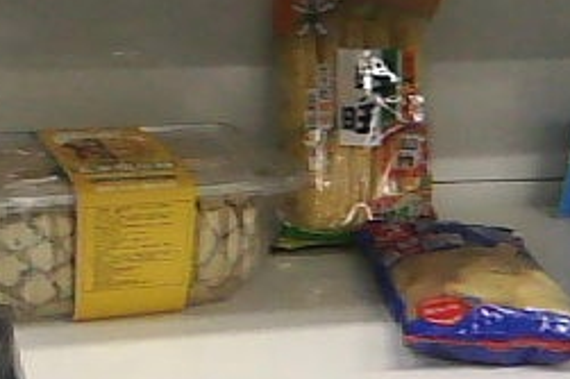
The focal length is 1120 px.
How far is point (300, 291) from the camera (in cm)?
75.2
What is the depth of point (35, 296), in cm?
67.4
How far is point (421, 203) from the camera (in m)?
0.84
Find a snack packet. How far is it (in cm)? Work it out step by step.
Position in the image: (346, 37)
Edge pixels: (280, 112), (425, 118)
Apparent size = √((425 − 280)² + (118 − 112)²) = 145 px
True size ≈ 10.6 cm
Depth = focal length × true size ÷ apparent size = 1120 × 10.6 ÷ 145 = 81.9 cm
